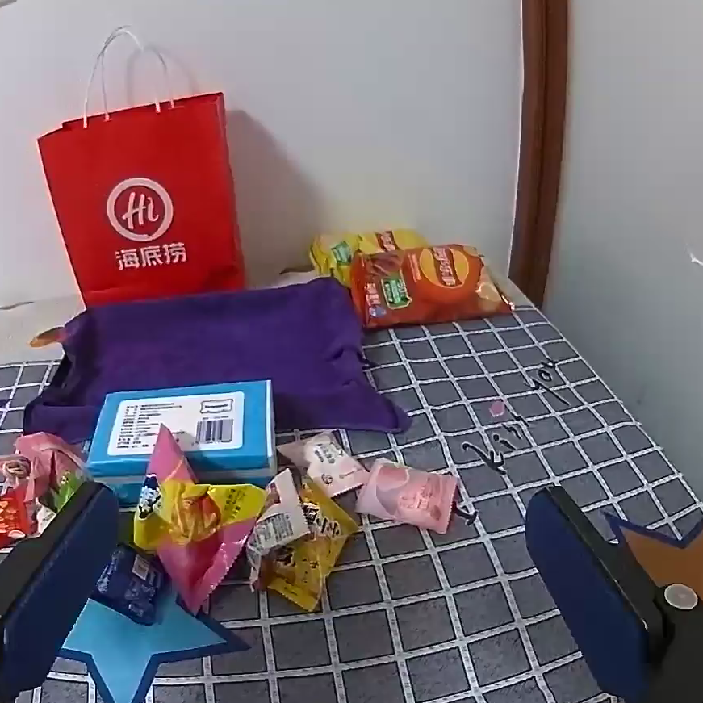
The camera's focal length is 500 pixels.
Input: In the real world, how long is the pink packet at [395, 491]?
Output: 2.9 inches
